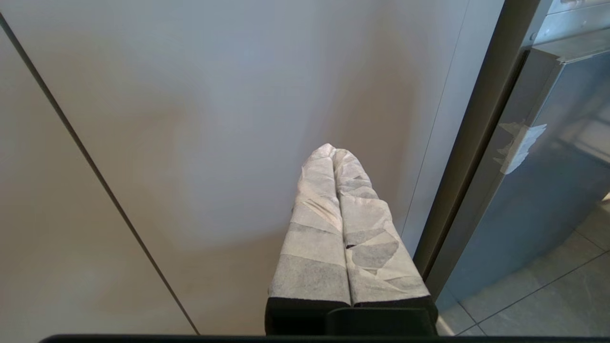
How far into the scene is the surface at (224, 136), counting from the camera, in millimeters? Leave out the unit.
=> 362
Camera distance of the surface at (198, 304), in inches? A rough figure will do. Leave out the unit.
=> 22
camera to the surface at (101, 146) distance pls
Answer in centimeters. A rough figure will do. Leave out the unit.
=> 31
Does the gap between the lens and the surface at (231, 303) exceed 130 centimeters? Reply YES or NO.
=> NO.
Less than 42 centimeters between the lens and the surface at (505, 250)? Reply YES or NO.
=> NO.
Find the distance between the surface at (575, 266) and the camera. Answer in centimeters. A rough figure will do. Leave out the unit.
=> 104
